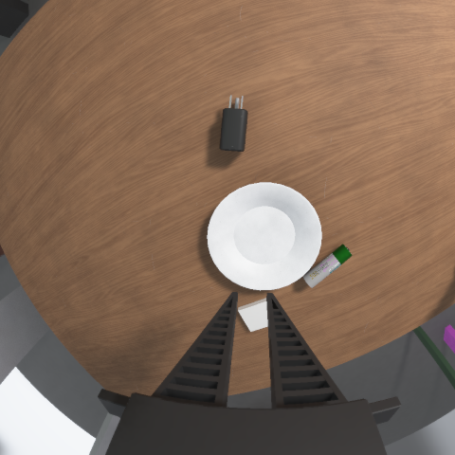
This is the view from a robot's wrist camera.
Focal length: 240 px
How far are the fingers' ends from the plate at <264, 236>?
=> Something like 13.0 centimeters.
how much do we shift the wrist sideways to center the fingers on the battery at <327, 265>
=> It comes to 9.6 centimeters to the right.
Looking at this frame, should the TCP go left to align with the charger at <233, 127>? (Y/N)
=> Y
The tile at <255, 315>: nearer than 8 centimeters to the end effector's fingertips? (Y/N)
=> N
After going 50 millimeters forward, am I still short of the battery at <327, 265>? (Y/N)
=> Y
